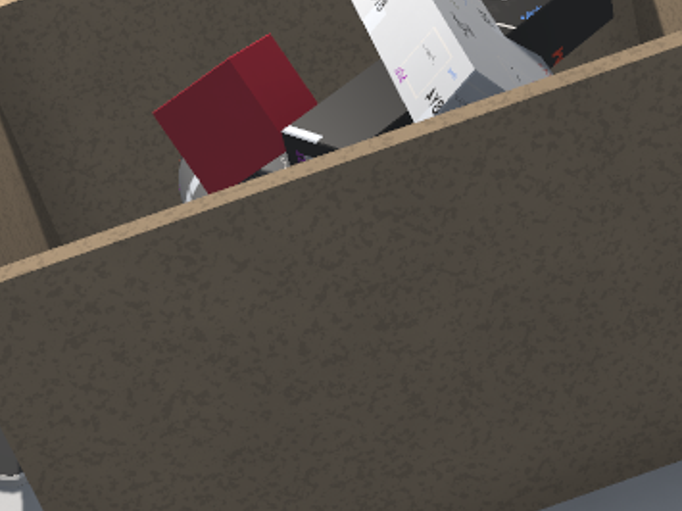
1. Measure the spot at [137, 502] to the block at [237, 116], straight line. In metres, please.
approx. 0.189 meters
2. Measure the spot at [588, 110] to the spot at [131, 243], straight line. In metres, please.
approx. 0.196 meters
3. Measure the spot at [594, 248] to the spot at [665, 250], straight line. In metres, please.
approx. 0.034 meters
